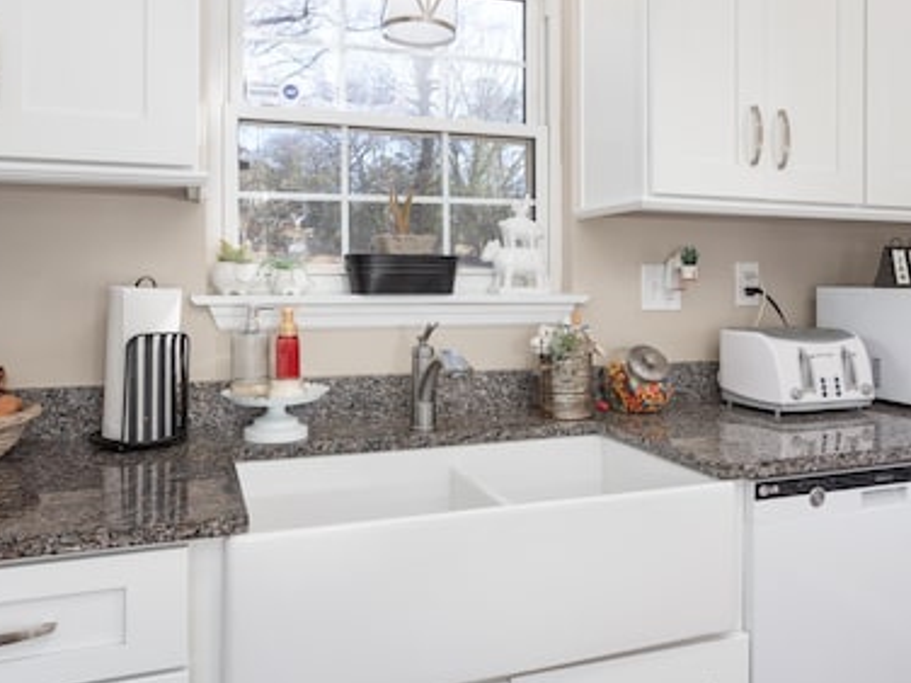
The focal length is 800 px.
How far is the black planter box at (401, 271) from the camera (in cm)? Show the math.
Edges: (346, 273), (456, 273)
Actual size ≈ 26.8 cm
Apparent size = 456 − 346 = 110 px
Depth = focal length × actual size ÷ apparent size = 800 × 26.8 ÷ 110 = 194.9 cm
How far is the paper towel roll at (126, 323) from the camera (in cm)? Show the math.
Edges: (128, 284), (120, 440)
Actual size ≈ 31.6 cm
Apparent size = √((128 − 120)² + (440 − 284)²) = 156 px
Depth = focal length × actual size ÷ apparent size = 800 × 31.6 ÷ 156 = 162.1 cm
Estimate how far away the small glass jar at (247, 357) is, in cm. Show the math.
Edges: (251, 306), (249, 395)
Actual size ≈ 20.0 cm
Apparent size = √((251 − 249)² + (395 − 306)²) = 89 px
Depth = focal length × actual size ÷ apparent size = 800 × 20.0 ÷ 89 = 179.8 cm
